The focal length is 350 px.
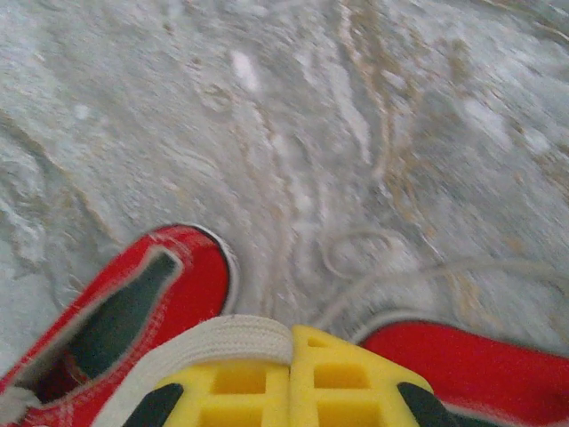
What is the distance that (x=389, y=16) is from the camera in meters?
0.23

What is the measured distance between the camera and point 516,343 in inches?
7.67

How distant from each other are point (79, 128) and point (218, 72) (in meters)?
0.10

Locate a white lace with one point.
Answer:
[222, 343]

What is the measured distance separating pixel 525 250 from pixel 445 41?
0.459 ft

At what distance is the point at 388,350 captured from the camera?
6.28 inches

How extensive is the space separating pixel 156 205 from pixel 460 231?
18.8 centimetres

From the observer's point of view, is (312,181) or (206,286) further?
(312,181)

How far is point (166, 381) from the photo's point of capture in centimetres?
6.6

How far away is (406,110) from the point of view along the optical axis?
0.717 ft

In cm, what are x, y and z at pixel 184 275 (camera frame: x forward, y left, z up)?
(14.7, 4.3, -2.6)

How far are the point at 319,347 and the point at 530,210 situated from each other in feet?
0.62

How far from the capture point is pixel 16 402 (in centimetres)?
13.8

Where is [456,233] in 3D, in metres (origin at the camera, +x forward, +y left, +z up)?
(0.206, -0.102, -0.012)

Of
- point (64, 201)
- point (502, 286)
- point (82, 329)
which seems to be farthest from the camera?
point (64, 201)

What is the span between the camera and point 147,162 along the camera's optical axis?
0.739ft

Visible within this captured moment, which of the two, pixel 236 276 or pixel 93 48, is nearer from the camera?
pixel 236 276

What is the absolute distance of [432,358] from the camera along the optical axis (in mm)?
153
